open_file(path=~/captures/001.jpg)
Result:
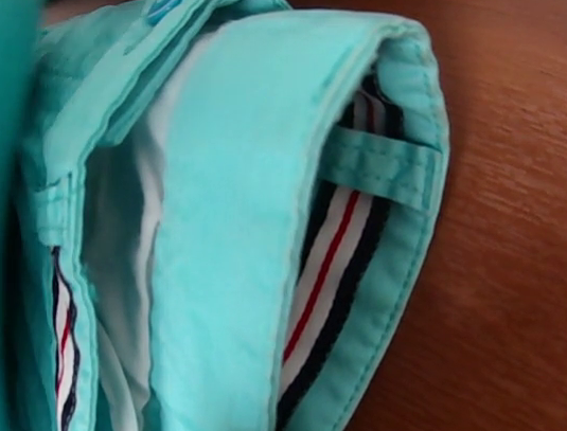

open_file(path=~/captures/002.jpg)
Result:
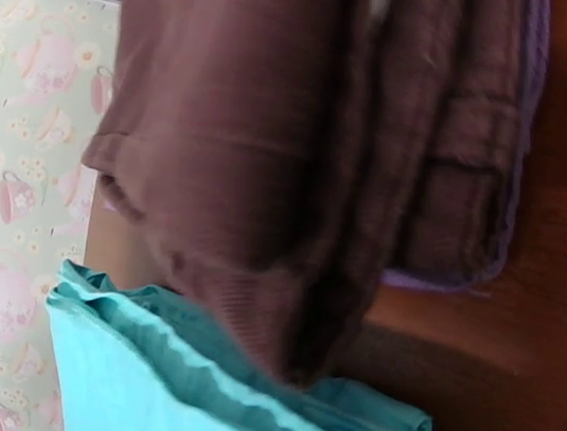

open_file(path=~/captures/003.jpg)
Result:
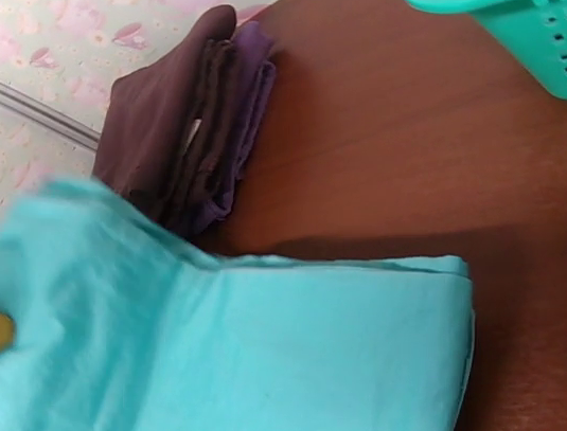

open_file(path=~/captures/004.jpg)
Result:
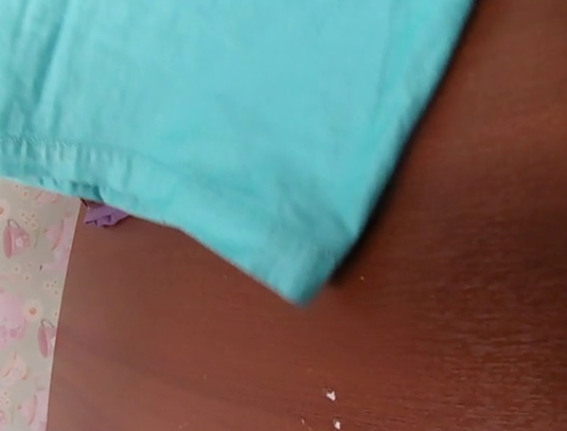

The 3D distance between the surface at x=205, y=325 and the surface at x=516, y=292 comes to 20.2 centimeters.
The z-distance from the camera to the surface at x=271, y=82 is 20.9 centimeters.
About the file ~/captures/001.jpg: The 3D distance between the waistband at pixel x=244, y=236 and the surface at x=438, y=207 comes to 4.4 centimeters.
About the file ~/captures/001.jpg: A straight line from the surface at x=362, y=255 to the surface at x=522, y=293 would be 3.7 centimeters long.
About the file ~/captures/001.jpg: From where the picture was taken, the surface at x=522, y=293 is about 8.2 centimeters away.
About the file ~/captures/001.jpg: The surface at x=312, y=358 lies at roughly 10.0 centimeters from the camera.
